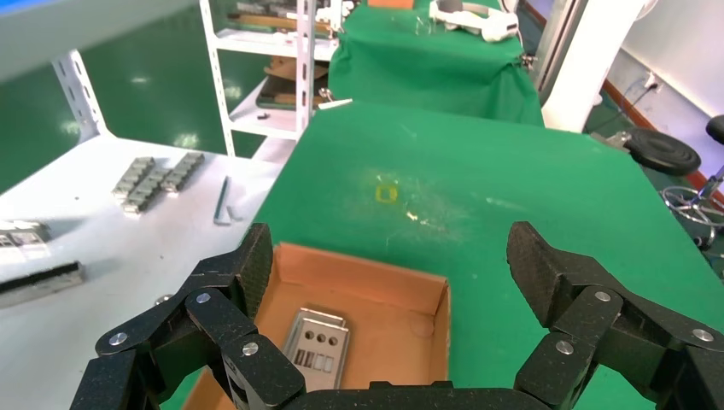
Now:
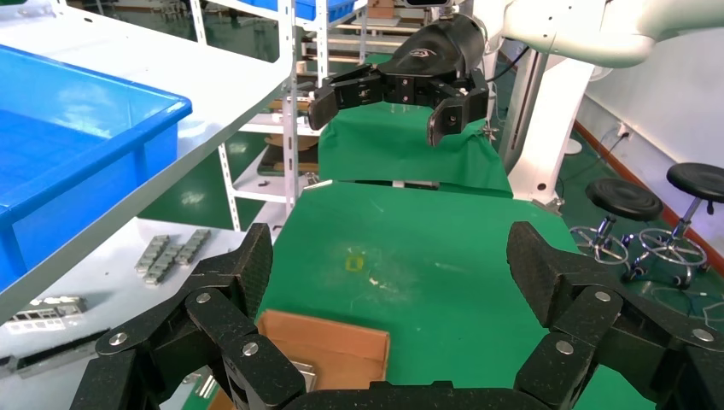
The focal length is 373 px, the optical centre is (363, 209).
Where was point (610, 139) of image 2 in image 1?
[635, 91]
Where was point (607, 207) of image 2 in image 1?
[638, 157]
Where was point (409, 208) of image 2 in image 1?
[447, 135]
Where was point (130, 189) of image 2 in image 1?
out of view
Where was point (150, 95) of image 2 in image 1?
out of view
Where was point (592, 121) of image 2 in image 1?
[616, 72]
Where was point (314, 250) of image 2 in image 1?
[335, 176]
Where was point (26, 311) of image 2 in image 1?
out of view
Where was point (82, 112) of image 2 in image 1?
out of view
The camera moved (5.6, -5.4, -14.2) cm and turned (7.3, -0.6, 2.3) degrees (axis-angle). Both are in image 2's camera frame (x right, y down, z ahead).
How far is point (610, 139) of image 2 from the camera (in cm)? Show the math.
Same point in image 1: (635, 91)
Lens distortion: small
With the camera's turn undone = (635, 91) rotated by (-7.3, 0.6, -2.3) degrees = (628, 130)
Parallax in x = 628 − 610 = 18 px
Pixels from centre = 628 − 363 = 265 px
Depth = (focal length × move right − pixels from centre × move ahead) / parallax = (373 × 5.6 − 265 × (-14.2)) / 18 = (2088.8 − (-3763)) / 18 = 5851.8 / 18 = 325.1 cm
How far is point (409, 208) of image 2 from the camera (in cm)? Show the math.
Same point in image 1: (447, 135)
Lens distortion: small
With the camera's turn undone = (447, 135) rotated by (-7.3, 0.6, -2.3) degrees = (448, 180)
Parallax in x = 448 − 409 = 39 px
Pixels from centre = 448 − 363 = 85 px
Depth = (focal length × move right − pixels from centre × move ahead) / parallax = (373 × 5.6 − 85 × (-14.2)) / 39 = (2088.8 − (-1207)) / 39 = 3295.8 / 39 = 84.5 cm
